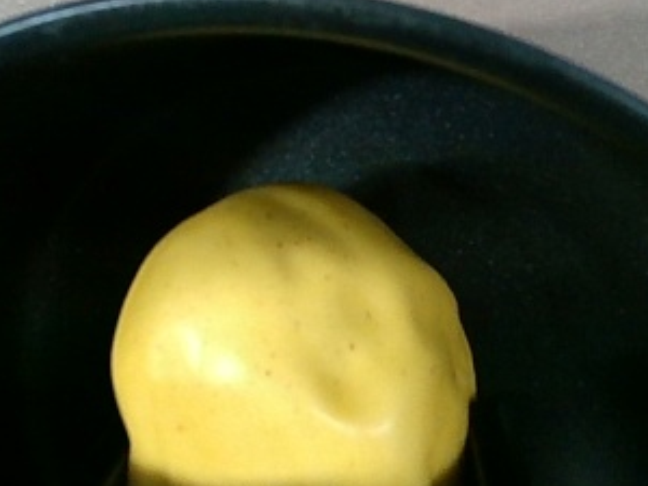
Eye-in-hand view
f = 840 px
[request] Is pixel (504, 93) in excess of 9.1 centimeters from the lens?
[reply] Yes.
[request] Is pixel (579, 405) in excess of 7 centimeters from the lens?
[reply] Yes.
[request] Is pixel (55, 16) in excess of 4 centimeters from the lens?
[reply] Yes.
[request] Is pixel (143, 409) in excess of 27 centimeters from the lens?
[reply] No.
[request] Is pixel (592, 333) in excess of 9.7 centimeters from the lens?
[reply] Yes.
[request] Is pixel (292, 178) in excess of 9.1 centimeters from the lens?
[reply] Yes.
